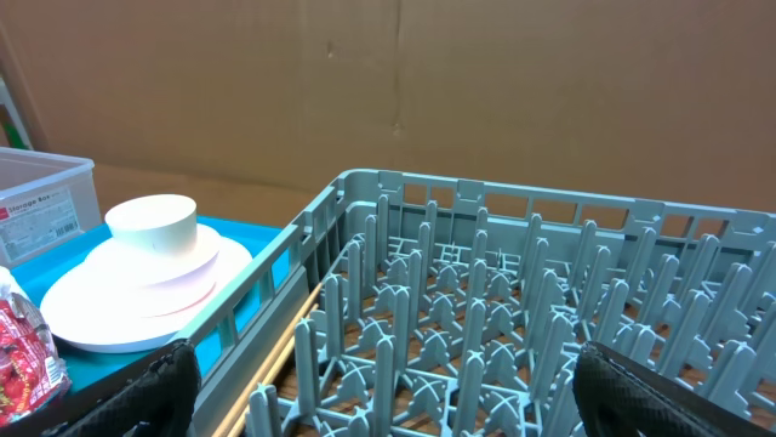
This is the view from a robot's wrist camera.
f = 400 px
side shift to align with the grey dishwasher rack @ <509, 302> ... 12.4cm right
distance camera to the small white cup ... 34.7cm
